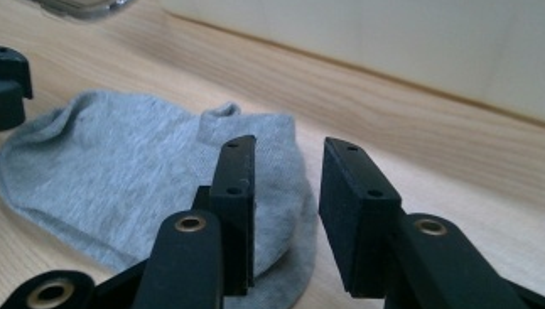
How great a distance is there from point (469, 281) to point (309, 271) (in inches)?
2.71

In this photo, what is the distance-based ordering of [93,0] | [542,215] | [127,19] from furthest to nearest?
1. [93,0]
2. [127,19]
3. [542,215]

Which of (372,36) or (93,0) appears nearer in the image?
(372,36)

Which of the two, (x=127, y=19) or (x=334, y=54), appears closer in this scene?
(x=334, y=54)

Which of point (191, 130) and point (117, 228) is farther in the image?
point (191, 130)

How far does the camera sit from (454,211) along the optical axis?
13.9cm

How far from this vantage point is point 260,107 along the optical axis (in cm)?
19.0

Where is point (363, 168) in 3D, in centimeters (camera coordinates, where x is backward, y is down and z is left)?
(-8.6, 0.3, -2.1)

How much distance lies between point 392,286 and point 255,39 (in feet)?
0.599

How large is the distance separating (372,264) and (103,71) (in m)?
0.218

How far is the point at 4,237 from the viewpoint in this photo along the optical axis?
167 millimetres

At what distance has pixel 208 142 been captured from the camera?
0.542 ft

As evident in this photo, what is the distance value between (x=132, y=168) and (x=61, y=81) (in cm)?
11.8

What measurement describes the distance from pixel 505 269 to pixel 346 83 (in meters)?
0.106

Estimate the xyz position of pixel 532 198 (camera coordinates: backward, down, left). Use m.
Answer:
(-0.137, 0.016, -0.095)

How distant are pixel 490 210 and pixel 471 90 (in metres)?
0.052

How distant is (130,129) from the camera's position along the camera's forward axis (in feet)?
0.585

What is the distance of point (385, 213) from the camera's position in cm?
7.5

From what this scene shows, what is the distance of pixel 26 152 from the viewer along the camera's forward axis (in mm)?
177

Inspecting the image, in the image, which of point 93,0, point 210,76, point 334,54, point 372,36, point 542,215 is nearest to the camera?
point 542,215

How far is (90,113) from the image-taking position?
185 mm

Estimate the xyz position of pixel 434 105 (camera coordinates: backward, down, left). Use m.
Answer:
(-0.171, -0.022, -0.074)

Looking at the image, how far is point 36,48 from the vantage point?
26.7cm
